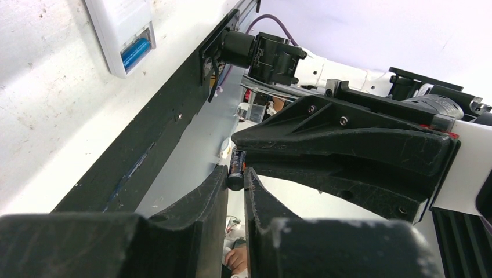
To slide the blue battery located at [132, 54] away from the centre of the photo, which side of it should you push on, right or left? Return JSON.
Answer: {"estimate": "right"}
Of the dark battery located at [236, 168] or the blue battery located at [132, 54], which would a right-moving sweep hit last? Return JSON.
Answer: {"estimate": "the dark battery"}
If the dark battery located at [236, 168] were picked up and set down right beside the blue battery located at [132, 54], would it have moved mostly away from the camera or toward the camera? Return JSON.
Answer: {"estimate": "away from the camera"}
